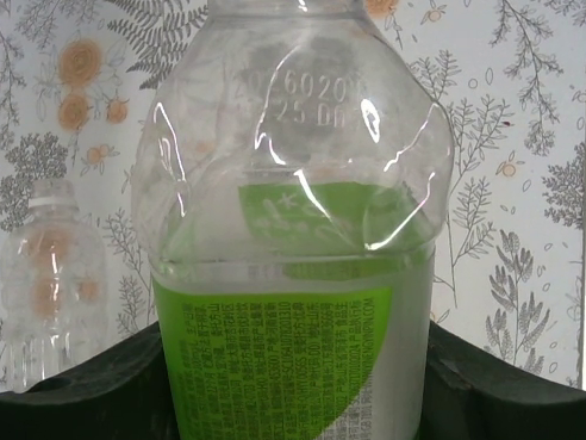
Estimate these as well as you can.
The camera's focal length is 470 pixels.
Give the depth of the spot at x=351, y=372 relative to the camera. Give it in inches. 3.0
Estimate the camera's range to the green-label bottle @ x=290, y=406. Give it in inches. 3.1
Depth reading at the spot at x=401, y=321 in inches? 3.1
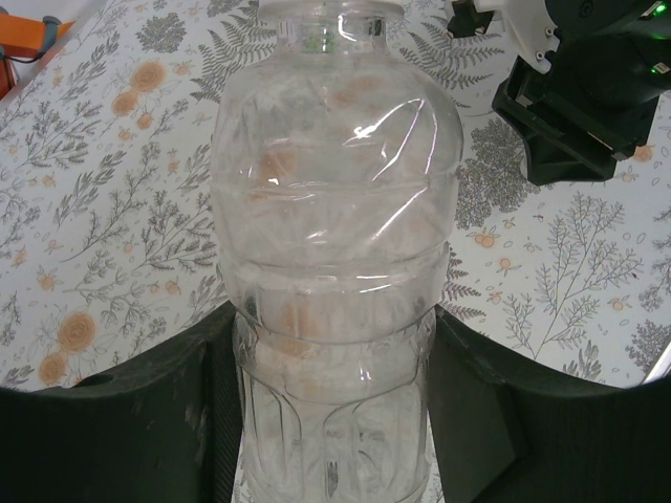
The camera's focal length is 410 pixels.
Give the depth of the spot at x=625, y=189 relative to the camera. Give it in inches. 14.5
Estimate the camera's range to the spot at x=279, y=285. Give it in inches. 3.9
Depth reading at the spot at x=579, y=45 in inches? 9.3
